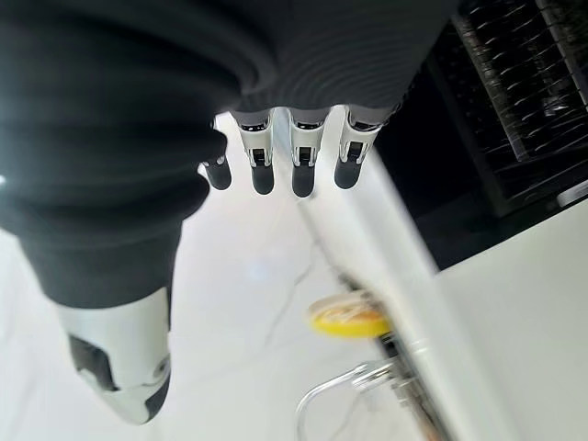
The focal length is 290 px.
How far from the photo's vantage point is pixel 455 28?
317mm

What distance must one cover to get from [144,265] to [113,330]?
0.054ft

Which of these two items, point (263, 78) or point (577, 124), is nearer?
point (263, 78)

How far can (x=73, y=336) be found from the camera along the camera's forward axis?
0.065 m

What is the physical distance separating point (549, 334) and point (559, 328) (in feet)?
0.048

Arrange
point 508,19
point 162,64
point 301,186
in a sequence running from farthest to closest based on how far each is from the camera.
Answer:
point 508,19 → point 301,186 → point 162,64

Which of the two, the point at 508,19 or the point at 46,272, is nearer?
the point at 46,272

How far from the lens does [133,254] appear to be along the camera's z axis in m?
0.060

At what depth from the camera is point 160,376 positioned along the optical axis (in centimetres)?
7.8

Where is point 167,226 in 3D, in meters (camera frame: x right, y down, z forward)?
(-0.024, -0.002, 0.062)

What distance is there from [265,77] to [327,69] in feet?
0.054

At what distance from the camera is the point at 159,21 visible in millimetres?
44

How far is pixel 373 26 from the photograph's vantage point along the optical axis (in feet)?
0.203

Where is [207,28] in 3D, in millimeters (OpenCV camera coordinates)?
(-12, -35, 50)

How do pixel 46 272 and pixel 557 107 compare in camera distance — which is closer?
pixel 46 272

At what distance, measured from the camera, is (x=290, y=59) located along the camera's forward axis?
67mm

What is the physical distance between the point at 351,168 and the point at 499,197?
0.865ft

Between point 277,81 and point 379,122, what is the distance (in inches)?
2.19

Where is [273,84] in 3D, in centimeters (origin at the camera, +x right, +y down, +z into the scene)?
(-0.2, -3.8, 7.4)

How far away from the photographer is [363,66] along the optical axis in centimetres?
7.4

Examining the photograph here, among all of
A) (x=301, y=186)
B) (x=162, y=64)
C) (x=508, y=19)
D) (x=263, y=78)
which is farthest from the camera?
(x=508, y=19)

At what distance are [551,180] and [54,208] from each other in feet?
1.458

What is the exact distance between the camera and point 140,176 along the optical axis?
0.054 metres
